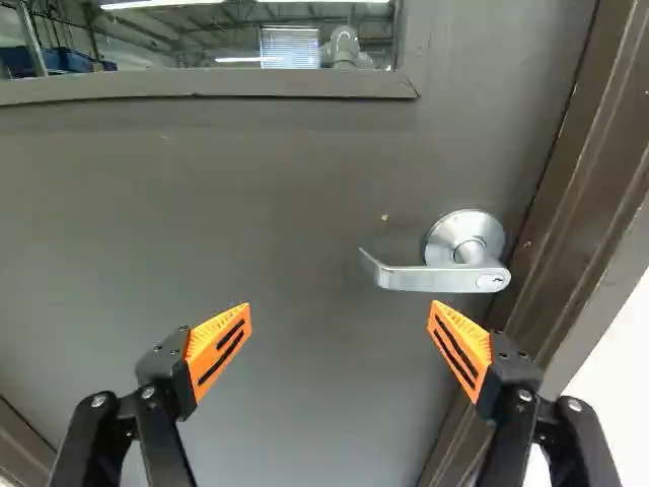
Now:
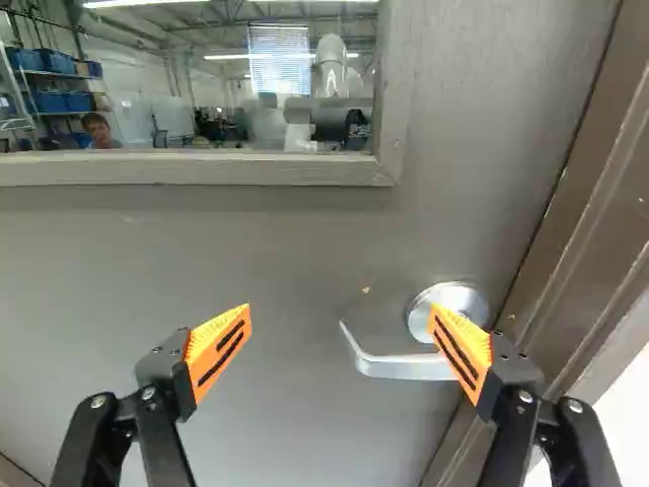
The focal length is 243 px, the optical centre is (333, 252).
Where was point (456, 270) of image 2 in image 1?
[474, 197]
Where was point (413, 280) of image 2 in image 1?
[431, 208]
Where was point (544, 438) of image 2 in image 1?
on the gripper
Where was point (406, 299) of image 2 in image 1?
[423, 232]
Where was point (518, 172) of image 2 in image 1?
[526, 88]
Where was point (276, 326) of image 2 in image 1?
[299, 267]
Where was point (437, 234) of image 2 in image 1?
[452, 157]
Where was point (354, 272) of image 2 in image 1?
[373, 203]
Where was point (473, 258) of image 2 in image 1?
[488, 181]
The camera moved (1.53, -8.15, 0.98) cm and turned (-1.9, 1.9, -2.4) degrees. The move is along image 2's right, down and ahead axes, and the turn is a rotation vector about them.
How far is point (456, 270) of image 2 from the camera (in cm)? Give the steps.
Match in image 1: (474, 197)
Lens distortion: small
Without the rotation = (474, 197) rotated by (1.9, -1.9, 2.4) degrees = (467, 195)
Shift in y = 195 - 270 = -75 px
Pixels from centre = 195 - 252 = -57 px
Depth = (focal length * move down - pixels from centre * move ahead) / shift = (243 * (-8.15) - (-57) * 0.98) / (-75) = (-1980.45 - (-55.86)) / (-75) = -1924.59 / (-75) = 25.7 cm
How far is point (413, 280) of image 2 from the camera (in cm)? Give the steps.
Match in image 1: (431, 208)
Lens distortion: small
Without the rotation = (431, 208) rotated by (1.9, -1.9, 2.4) degrees = (424, 204)
Shift in y = 204 - 280 = -76 px
Pixels from centre = 204 - 252 = -48 px
Depth = (focal length * move down - pixels from centre * move ahead) / shift = (243 * (-8.15) - (-48) * 0.98) / (-76) = (-1980.45 - (-47.04)) / (-76) = -1933.41 / (-76) = 25.4 cm
